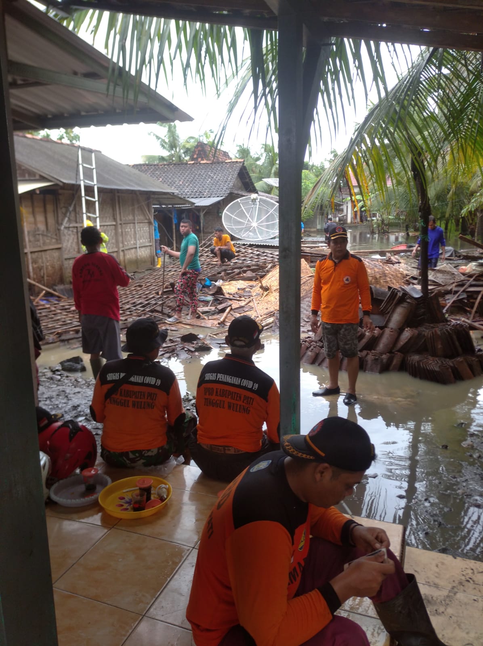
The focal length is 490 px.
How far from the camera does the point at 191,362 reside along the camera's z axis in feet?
26.2

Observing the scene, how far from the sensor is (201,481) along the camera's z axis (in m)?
3.70

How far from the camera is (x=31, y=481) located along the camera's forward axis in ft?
3.82

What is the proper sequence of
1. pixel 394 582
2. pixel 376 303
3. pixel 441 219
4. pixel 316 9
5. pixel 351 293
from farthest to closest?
pixel 441 219 > pixel 376 303 > pixel 351 293 > pixel 316 9 > pixel 394 582

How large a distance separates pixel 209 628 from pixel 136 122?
14.8 feet

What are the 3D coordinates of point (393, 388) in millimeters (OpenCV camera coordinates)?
(2000, 861, 6461)

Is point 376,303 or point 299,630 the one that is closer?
point 299,630

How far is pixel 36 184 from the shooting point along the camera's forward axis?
40.5ft

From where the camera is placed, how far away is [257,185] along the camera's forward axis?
125 feet

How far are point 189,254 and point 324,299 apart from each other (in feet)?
16.5

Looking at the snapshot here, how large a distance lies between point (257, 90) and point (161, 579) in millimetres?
3042

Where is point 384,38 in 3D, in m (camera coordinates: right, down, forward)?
(0.88, -1.75, 3.04)

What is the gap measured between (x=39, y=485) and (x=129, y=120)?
4551mm

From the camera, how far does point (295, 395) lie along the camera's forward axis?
3.34m

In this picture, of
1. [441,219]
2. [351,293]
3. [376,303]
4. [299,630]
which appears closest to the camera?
[299,630]

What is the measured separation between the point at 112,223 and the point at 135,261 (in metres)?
2.05

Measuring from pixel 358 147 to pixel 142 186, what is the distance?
14645 mm

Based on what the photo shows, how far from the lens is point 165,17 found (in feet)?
9.81

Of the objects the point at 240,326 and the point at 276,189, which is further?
the point at 276,189

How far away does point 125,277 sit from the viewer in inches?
228

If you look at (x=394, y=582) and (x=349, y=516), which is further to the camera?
(x=349, y=516)

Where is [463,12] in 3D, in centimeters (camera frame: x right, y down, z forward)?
(125, -175, 278)

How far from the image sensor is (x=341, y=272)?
225 inches
